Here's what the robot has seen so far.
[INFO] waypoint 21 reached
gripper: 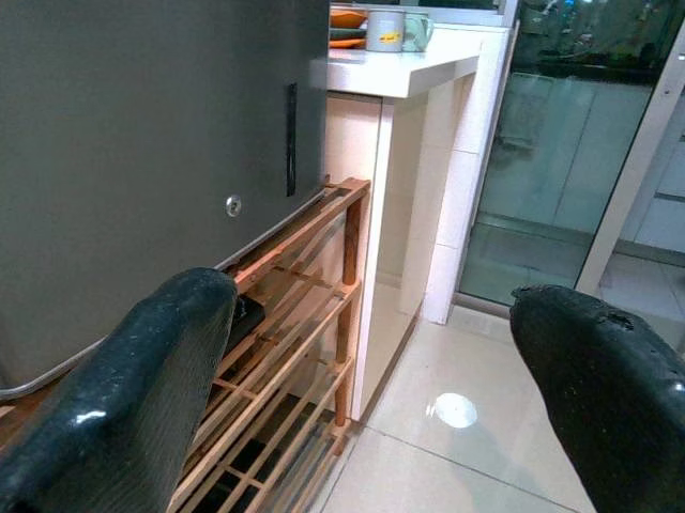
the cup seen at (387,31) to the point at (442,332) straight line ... 826 mm
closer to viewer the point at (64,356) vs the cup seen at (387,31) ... the point at (64,356)
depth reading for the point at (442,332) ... 1291 mm
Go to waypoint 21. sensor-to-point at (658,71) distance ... 986 mm
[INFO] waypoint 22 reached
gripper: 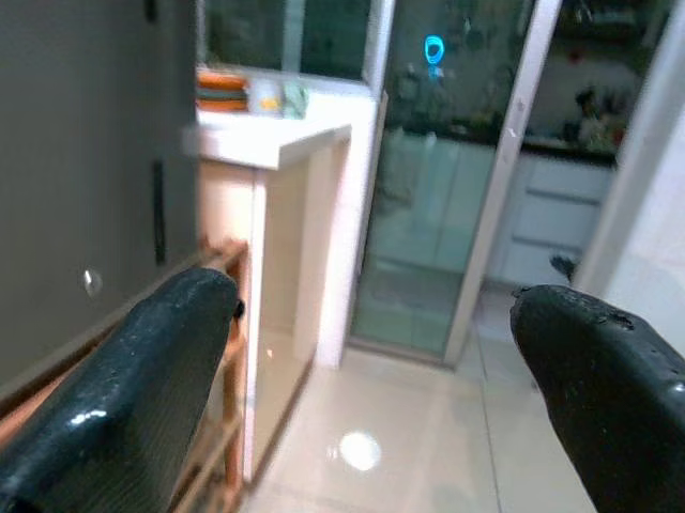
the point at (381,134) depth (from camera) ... 1212 mm
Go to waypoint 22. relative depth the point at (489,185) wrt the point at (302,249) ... 256 mm
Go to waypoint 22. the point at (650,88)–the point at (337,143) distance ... 742 mm
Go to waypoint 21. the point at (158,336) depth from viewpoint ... 66 mm
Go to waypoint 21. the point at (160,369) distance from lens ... 63 mm
